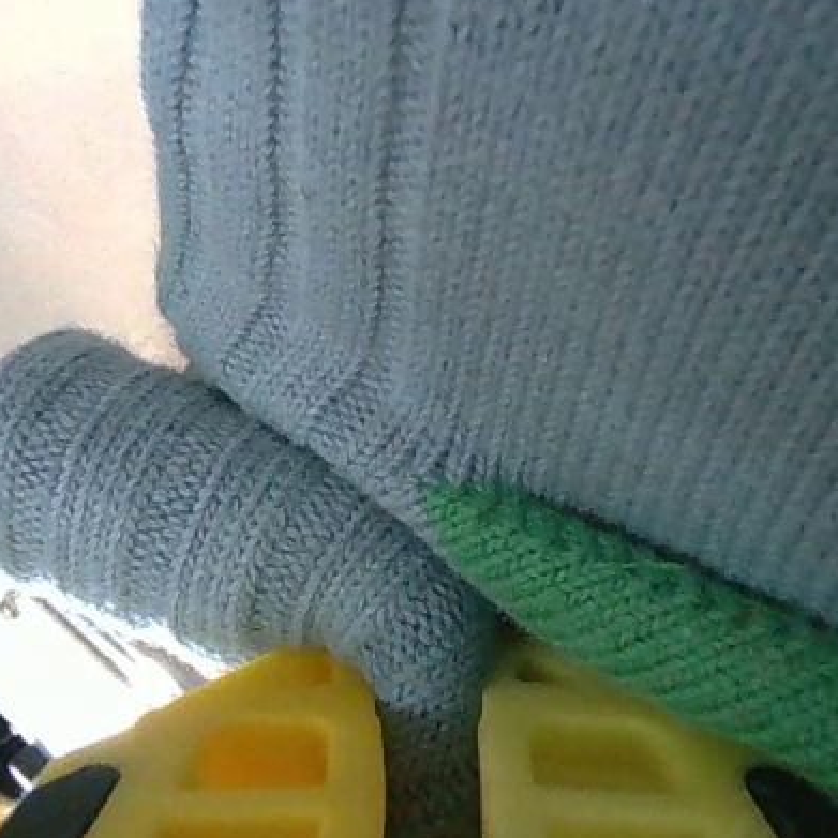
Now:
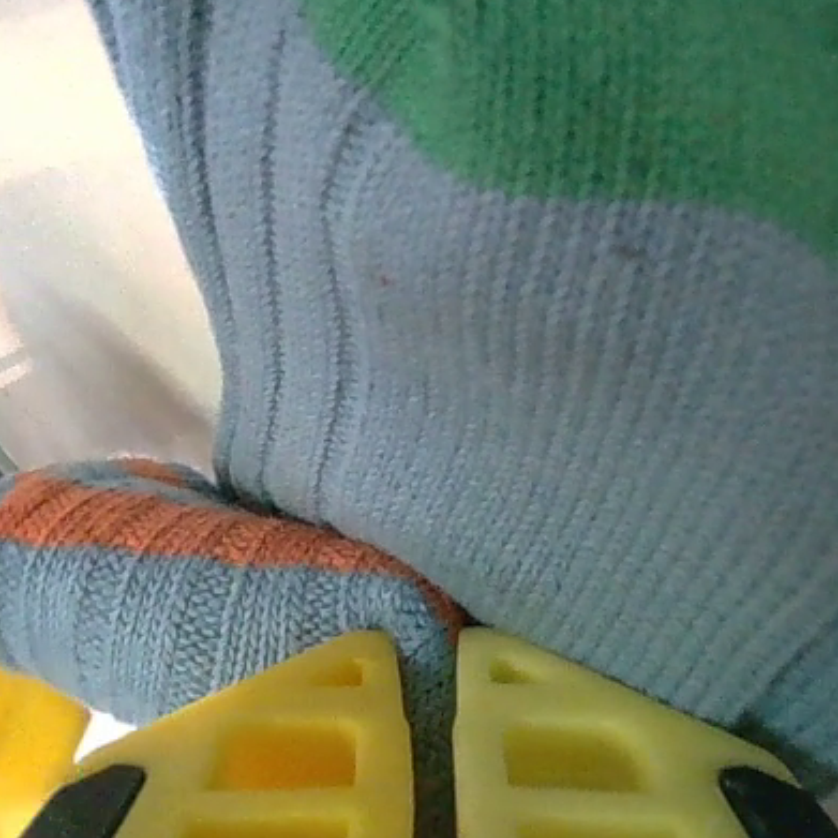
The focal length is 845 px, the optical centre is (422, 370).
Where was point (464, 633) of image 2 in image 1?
on the gripper
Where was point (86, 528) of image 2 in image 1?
moved
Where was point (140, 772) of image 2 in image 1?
on the gripper
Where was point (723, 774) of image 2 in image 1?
on the gripper
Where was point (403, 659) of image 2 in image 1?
on the gripper
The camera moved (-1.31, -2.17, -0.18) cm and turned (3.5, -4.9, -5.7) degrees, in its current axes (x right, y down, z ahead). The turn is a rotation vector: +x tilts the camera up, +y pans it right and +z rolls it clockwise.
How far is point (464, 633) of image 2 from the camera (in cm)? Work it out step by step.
In image 1: it moves with the camera, so can't triangulate
Estimated depth ~ 8.7 cm
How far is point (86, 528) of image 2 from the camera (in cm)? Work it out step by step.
In image 1: it moved, so can't triangulate
Estimated depth ~ 9.9 cm
